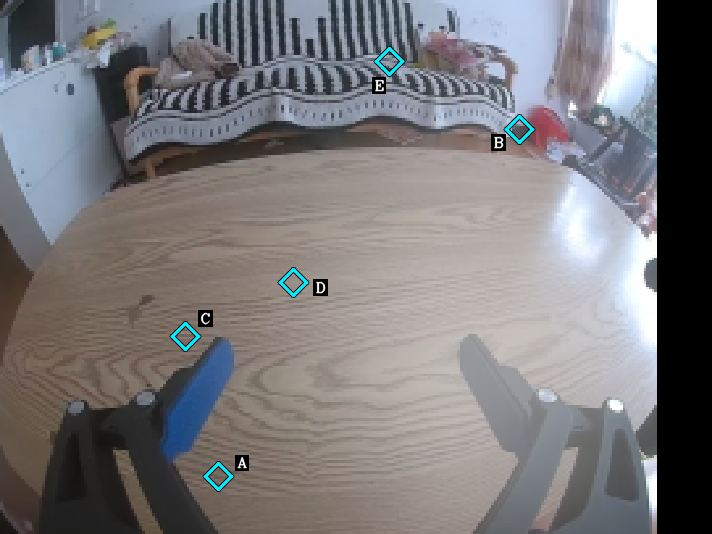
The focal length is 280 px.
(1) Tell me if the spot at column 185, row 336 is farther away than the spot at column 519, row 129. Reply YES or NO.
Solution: NO.
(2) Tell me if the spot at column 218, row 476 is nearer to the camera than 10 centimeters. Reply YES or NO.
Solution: NO.
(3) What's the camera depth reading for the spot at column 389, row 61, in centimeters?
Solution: Roughly 117.3 centimeters.
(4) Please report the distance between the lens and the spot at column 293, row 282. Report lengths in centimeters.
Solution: Roughly 27.1 centimeters.
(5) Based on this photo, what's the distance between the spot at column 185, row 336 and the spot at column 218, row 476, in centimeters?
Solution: Roughly 12.7 centimeters.
